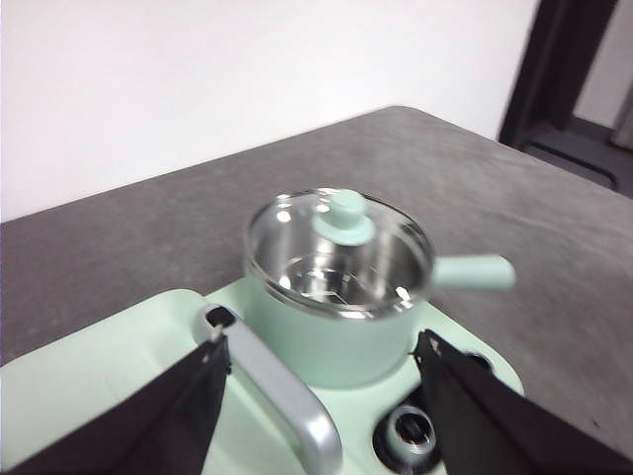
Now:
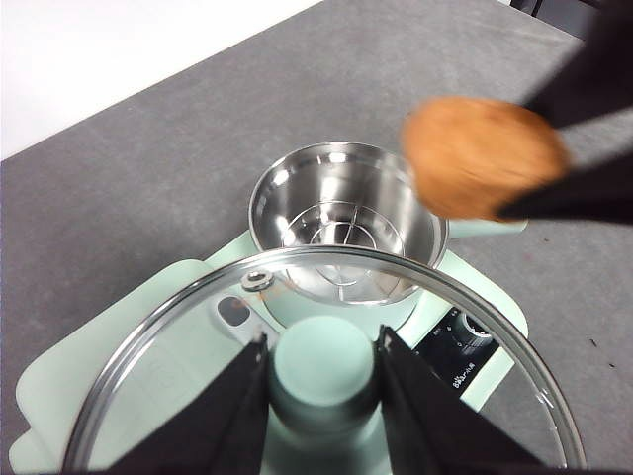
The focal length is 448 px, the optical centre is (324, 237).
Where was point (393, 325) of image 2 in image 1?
[380, 364]
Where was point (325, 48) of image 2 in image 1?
[328, 157]
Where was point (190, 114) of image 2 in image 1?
[201, 195]
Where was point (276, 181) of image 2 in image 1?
[274, 219]
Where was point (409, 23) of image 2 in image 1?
[402, 145]
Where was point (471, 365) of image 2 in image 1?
hidden
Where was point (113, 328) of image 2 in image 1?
[95, 340]
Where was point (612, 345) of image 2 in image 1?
[612, 422]
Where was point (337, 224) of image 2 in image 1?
[328, 271]
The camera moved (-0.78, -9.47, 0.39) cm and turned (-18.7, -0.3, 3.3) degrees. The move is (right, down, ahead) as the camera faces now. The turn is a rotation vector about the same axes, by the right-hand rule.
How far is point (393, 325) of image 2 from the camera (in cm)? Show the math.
In image 1: (380, 364)
Lens distortion: small
Without the rotation = (380, 364) rotated by (18.7, 0.3, -3.3) degrees = (383, 211)
Shift in y = 211 − 325 = -114 px
Pixels from centre = 211 − 237 = -26 px
Depth = (focal length × move down − pixels from centre × move ahead) / shift = (448 × (-9.47) − (-26) × 0.39) / (-114) = (-4242.56 − (-10.14)) / (-114) = -4232.42 / (-114) = 37.1 cm
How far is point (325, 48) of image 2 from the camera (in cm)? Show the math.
In image 1: (328, 157)
Lens distortion: small
Without the rotation = (328, 157) rotated by (18.7, 0.3, -3.3) degrees = (321, -10)
Shift in y = -10 − 48 = -58 px
Pixels from centre = -10 − 237 = -247 px
Depth = (focal length × move down − pixels from centre × move ahead) / shift = (448 × (-9.47) − (-247) × 0.39) / (-58) = (-4242.56 − (-96.33)) / (-58) = -4146.23 / (-58) = 71.5 cm
